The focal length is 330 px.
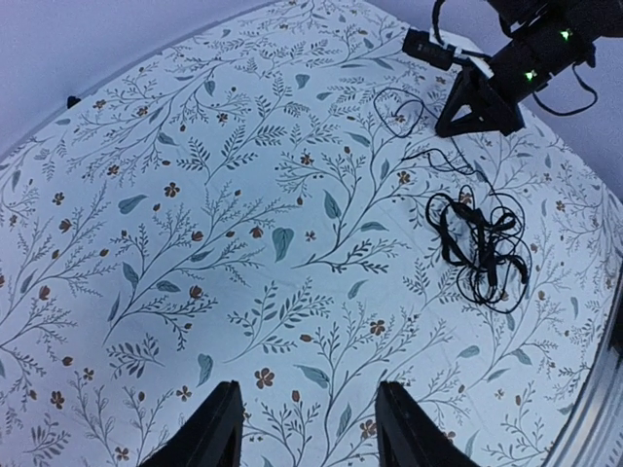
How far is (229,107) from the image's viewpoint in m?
0.367

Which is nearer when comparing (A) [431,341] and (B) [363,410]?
(B) [363,410]

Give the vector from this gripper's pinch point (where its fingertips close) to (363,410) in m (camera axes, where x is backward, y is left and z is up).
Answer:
(-0.149, -0.045, -0.097)

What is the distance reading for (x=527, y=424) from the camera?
0.780 ft

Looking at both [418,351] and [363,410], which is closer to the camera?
[363,410]

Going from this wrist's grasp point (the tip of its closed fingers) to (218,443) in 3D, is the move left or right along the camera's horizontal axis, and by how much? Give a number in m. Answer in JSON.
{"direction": "left", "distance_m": 0.023}

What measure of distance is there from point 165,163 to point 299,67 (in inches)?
8.65

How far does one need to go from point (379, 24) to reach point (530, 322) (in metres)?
0.502

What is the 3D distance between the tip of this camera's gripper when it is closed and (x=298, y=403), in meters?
0.172

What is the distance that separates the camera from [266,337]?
26.3 centimetres

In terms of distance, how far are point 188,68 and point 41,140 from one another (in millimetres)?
225

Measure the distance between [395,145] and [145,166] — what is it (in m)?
0.279

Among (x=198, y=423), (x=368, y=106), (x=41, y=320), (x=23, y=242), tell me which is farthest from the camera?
(x=368, y=106)

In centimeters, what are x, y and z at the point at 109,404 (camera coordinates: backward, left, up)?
(-22.1, 17.0, -15.0)

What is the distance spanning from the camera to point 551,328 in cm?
28.3

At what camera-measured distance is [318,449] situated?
226 millimetres

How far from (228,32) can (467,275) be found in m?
0.469

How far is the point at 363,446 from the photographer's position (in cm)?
22.9

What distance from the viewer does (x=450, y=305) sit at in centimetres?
28.7

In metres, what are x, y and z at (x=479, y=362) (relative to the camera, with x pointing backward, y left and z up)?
(-0.265, -0.159, -0.125)

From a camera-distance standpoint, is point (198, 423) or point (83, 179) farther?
point (83, 179)

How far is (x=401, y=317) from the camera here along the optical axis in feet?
0.915

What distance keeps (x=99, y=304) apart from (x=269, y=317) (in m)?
0.159

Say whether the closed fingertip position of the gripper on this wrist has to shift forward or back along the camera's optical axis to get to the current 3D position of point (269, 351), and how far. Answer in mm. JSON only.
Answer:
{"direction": "forward", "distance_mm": 164}

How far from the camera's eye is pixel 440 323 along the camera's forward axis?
279 millimetres

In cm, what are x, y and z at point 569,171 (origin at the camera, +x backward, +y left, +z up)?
(-38.8, -39.4, 8.6)

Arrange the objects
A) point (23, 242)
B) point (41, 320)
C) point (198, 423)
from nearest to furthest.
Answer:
point (198, 423)
point (41, 320)
point (23, 242)
